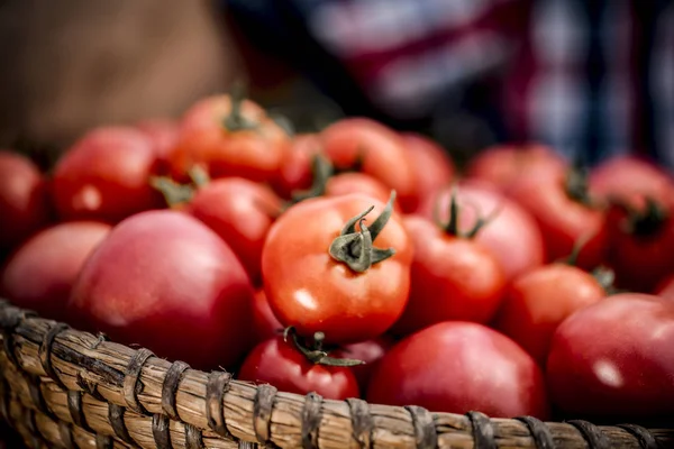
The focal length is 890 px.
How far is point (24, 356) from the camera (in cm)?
36.1
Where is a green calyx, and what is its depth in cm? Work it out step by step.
Location: (362, 240)
Opposite edges: (345, 263), (394, 191)
Size in the image = √((394 − 345)² + (263 − 191)²) = 87 px
Physical size ≈ 3.4 cm
Depth = focal length × physical size / size in the image = 890 × 3.4 / 87 = 34.8 cm
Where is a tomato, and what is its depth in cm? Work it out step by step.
Location: (167, 291)
Opposite edges: (91, 255), (251, 327)
Size in the image = √((251 − 91)² + (327 − 255)²) = 175 px
Physical size ≈ 7.3 cm
Depth = focal length × physical size / size in the image = 890 × 7.3 / 175 = 37.1 cm
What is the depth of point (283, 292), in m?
0.350
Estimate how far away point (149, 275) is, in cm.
37.0
